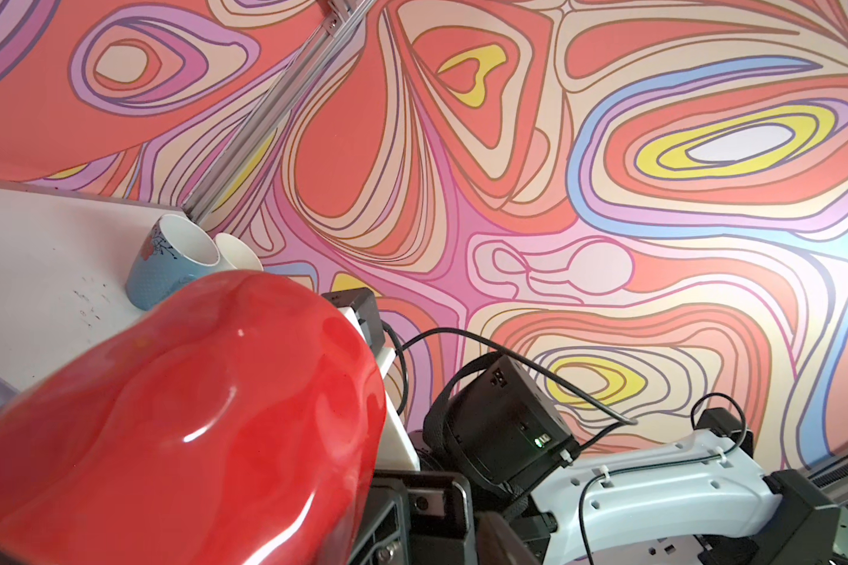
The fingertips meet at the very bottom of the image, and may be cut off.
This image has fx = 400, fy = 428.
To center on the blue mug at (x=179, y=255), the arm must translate left.
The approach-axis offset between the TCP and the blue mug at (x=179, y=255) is 38.5 centimeters.
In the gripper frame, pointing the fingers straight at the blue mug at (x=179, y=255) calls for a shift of 22.2 centimeters left and 6.2 centimeters down.
